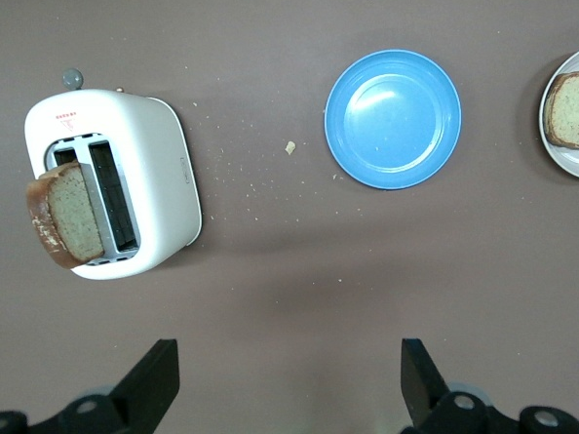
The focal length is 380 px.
- Does the hand have to go higher or lower in its camera image to point at the bread slice at column 59, row 204?
- up
- Say whether the toaster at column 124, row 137 is less than 0.52 m from the pincer tips. True or false?
- true
- Is the target, the bread slice at column 59, row 204, left or right of where the fingers are?
- left
- What's the forward offset of the bread slice at column 59, row 204 from the fingertips along the tool axis, in meters? No need to be exact.
- about 0.22 m
